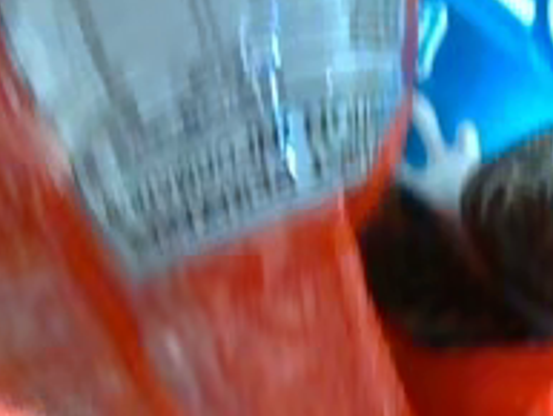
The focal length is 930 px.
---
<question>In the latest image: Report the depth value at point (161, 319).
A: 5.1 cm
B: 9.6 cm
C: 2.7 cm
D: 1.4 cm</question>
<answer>B</answer>
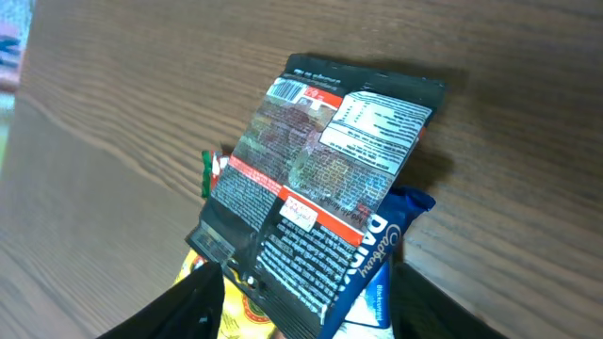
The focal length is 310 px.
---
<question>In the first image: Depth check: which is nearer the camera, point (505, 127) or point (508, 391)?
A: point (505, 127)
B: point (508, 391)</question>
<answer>B</answer>
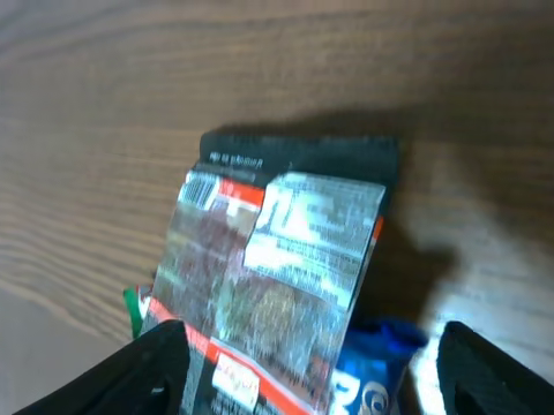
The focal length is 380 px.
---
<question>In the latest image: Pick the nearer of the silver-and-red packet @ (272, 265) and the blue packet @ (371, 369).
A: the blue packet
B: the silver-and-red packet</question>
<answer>A</answer>
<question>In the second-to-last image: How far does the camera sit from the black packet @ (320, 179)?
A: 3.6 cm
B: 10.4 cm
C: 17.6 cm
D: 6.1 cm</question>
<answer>C</answer>
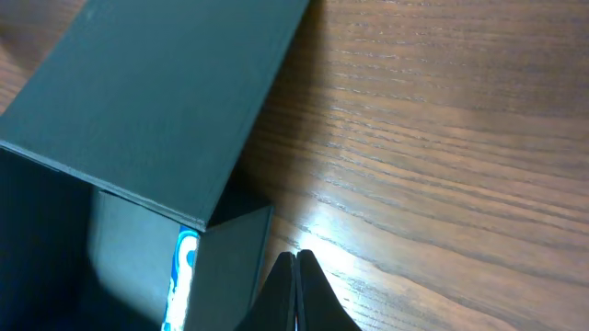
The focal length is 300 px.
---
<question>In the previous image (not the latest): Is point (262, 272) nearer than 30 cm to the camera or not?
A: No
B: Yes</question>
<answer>B</answer>
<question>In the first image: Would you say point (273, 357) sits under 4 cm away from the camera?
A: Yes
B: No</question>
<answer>B</answer>
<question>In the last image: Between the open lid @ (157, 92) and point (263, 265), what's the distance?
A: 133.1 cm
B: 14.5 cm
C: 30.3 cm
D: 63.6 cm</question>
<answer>B</answer>
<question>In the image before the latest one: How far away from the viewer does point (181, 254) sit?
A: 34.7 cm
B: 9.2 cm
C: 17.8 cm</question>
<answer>C</answer>
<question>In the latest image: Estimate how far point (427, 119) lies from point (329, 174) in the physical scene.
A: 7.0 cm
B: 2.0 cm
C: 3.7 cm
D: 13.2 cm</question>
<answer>A</answer>
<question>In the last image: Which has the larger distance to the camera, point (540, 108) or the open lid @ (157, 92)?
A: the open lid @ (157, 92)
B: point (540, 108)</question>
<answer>A</answer>
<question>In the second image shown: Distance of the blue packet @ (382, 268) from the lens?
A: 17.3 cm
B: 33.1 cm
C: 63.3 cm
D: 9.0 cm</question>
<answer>A</answer>
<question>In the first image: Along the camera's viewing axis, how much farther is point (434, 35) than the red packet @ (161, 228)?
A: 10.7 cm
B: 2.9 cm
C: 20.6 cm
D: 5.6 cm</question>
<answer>B</answer>
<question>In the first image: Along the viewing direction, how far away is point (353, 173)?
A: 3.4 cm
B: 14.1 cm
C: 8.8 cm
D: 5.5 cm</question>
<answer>C</answer>
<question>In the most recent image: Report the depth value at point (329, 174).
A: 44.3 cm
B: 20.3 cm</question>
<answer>B</answer>
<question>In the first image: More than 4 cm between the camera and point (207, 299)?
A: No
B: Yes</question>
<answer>B</answer>
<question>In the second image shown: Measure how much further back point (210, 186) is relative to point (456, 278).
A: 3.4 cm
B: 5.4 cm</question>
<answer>B</answer>
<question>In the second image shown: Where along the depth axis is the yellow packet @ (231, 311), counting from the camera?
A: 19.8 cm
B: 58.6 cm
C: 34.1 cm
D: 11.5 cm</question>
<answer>A</answer>
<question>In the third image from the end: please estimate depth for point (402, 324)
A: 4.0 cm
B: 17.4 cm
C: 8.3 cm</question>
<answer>C</answer>
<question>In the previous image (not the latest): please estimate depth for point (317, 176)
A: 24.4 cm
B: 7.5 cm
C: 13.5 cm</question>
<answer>C</answer>
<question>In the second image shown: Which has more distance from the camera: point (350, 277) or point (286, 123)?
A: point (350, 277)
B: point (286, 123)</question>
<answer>B</answer>
